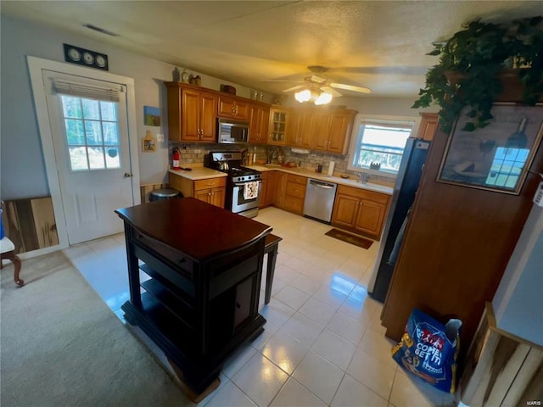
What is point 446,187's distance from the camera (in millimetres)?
1583

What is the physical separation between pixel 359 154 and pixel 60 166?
454cm

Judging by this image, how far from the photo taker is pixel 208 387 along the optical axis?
4.83 ft

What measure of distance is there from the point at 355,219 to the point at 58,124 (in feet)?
14.0

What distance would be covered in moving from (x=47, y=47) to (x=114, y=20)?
40.1 inches

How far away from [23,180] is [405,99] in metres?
5.30

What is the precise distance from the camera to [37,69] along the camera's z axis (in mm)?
2293

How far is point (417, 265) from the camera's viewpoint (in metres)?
1.78

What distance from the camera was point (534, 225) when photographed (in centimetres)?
125

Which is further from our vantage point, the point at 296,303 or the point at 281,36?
the point at 296,303

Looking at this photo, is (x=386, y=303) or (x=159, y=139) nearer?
(x=386, y=303)

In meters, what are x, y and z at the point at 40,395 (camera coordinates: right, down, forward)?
(-1.37, 1.14, 1.37)

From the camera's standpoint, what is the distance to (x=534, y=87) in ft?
4.01

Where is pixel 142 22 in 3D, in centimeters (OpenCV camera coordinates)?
(-109, -153, 194)

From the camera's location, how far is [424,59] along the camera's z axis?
2.10 m

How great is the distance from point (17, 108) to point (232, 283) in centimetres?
282

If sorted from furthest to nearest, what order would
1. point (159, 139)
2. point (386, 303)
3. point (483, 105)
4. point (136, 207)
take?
1. point (159, 139)
2. point (386, 303)
3. point (136, 207)
4. point (483, 105)

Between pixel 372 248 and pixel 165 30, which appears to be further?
pixel 372 248

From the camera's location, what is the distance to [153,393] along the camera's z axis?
1.42 metres

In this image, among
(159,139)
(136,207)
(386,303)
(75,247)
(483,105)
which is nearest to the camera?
(483,105)

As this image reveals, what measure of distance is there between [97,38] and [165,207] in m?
2.25

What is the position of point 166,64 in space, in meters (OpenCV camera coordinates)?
(-1.48, -1.97, 3.25)

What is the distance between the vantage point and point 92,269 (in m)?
2.52
